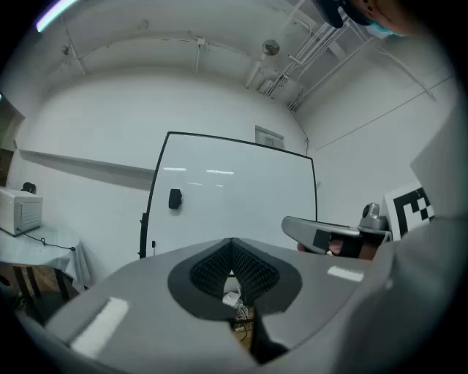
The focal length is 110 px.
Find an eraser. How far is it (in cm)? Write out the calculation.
Location: (174, 199)
Edges: (175, 188), (175, 210)
Apparent size = 210 − 188 = 22 px
Actual size ≈ 12.0 cm
Distance = focal length × actual size ÷ apparent size = 110 × 12.0 ÷ 22 = 60.0 cm
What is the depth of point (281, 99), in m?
1.60
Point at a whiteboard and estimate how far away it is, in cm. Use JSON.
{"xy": [241, 198], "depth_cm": 67.7}
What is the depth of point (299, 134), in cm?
156.7
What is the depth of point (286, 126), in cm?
148.9
